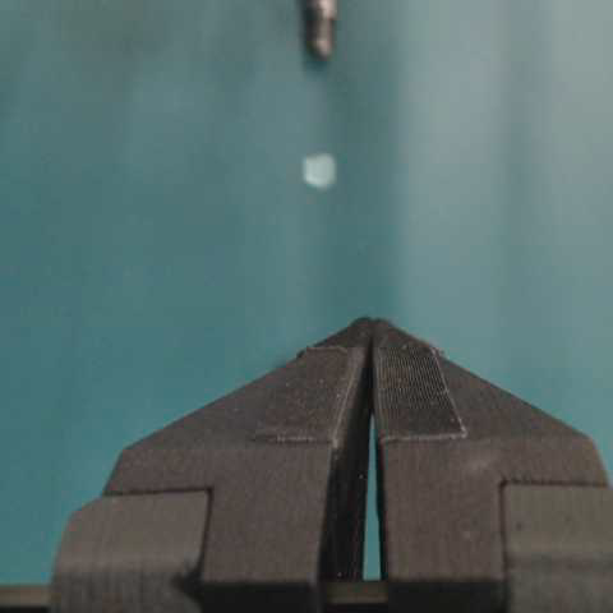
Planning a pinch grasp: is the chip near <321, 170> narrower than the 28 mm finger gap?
yes
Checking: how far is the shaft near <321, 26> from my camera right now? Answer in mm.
347 mm
